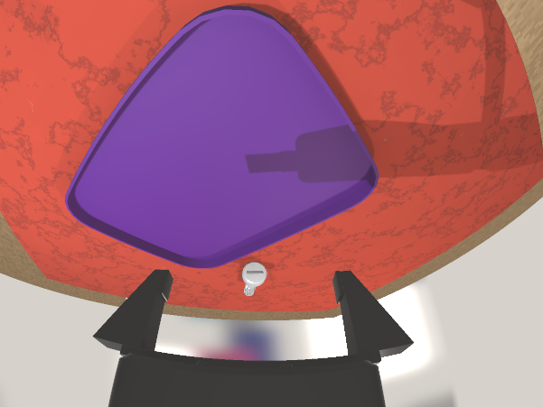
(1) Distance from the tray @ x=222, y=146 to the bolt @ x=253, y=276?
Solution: about 0.238 m
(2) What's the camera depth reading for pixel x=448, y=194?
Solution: about 0.300 m
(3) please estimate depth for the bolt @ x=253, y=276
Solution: about 0.374 m
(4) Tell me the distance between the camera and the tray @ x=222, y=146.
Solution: about 0.197 m
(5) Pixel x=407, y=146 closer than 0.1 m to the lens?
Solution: nope
